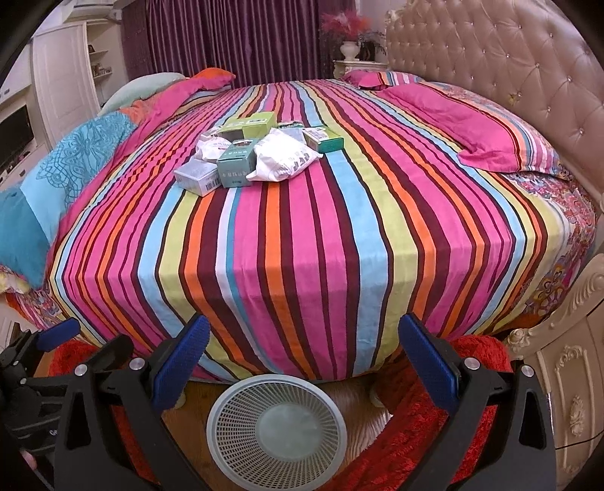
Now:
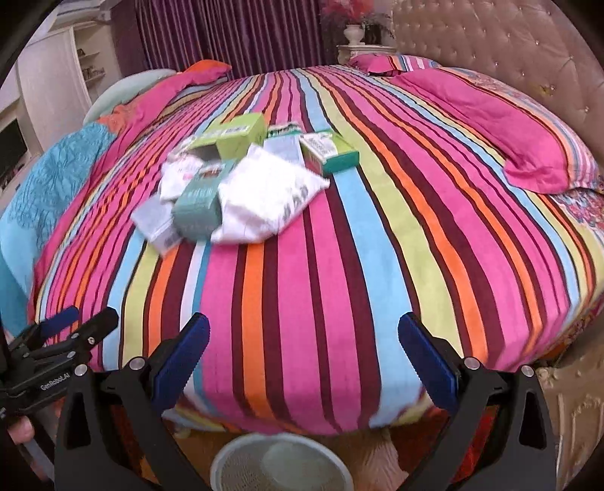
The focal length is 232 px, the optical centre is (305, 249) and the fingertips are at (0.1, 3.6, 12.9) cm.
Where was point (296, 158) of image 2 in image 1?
[301, 140]
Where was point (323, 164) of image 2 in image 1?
[319, 144]
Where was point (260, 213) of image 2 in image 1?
[280, 163]
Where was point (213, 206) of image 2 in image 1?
[248, 159]
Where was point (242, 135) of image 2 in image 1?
[262, 124]
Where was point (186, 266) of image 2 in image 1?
[223, 199]
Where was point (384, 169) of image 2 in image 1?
[361, 151]
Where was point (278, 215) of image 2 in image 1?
[290, 166]
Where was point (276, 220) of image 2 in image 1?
[290, 168]
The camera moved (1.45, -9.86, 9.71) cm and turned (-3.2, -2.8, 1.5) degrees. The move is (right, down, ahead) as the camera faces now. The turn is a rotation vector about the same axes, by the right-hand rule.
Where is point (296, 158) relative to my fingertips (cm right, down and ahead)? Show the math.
In image 1: (301, 140)
Lens distortion: too large to triangulate
Depth by eye ≈ 24.9 cm
Right of the camera ≈ -1.0 cm
Down from the camera ≈ -10.4 cm
From the fingertips = (right, down, depth) - fingertips = (-1.0, -10.4, 24.9) - (0.1, 3.6, 12.9) = (-1.1, -14.0, 12.0) cm
Between the fingers? no
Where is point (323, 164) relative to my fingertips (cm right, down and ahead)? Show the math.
In image 1: (319, 144)
Lens distortion: too large to triangulate
Depth by eye ≈ 25.2 cm
Right of the camera ≈ 2.0 cm
Down from the camera ≈ -9.7 cm
From the fingertips = (right, down, depth) - fingertips = (2.0, -9.7, 25.2) - (0.1, 3.6, 12.9) = (1.9, -13.3, 12.3) cm
Between the fingers? no
